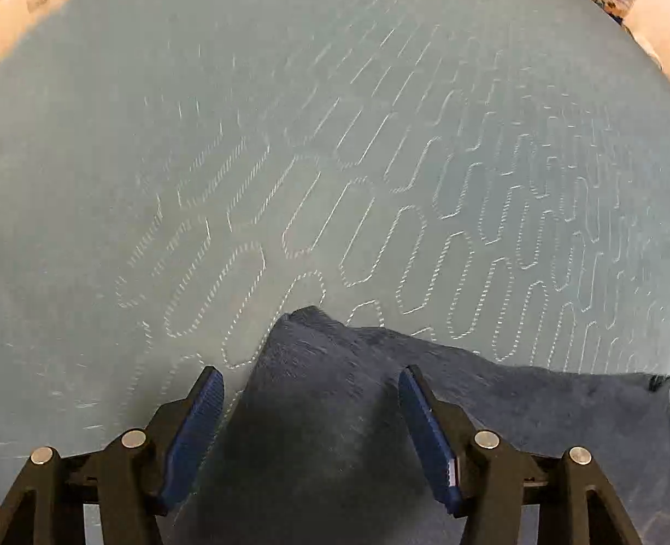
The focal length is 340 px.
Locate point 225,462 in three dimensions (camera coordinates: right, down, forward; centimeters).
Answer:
(-3.6, 6.3, 9.6)

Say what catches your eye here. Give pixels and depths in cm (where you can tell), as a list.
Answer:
- jeans [338, 403]
- bedspread [283, 145]: 12.9 cm

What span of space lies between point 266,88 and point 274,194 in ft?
0.192

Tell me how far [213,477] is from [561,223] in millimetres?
187

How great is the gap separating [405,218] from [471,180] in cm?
4.0

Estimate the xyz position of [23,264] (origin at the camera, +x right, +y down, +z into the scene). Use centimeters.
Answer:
(-13.3, -0.6, 10.0)

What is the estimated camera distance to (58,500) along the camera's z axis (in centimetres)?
4.2

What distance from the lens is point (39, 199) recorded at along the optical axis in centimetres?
10.9

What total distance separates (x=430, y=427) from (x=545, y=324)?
0.083m

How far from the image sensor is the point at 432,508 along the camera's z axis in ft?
0.324

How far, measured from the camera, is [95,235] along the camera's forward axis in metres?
0.109

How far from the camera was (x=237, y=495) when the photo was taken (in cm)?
9.3

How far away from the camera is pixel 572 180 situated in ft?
0.511

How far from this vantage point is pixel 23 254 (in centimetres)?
10.1

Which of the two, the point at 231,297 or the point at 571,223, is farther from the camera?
the point at 571,223

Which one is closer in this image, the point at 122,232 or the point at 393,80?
the point at 122,232

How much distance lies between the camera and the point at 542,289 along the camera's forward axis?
0.129 meters
